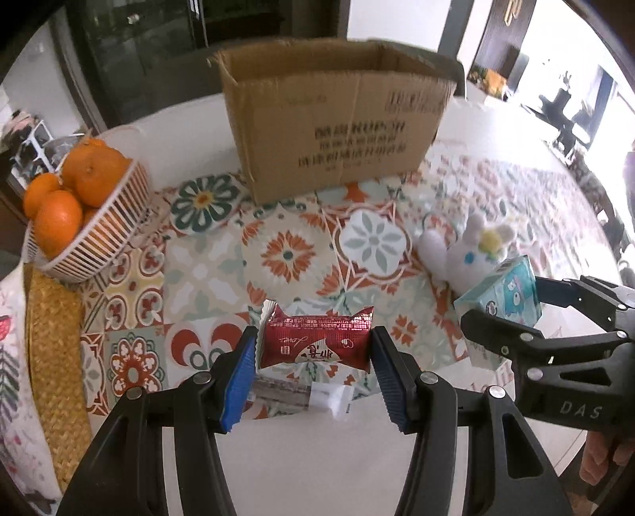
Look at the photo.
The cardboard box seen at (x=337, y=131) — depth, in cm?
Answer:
20.2 cm
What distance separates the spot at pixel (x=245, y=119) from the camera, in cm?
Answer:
15.8 cm
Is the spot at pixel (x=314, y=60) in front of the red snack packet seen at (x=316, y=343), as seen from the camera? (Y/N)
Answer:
N
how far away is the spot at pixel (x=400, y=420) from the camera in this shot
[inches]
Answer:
2.6 in
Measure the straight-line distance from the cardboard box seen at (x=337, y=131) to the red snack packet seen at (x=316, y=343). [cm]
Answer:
19.0 cm
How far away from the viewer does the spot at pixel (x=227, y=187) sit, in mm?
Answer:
282 mm
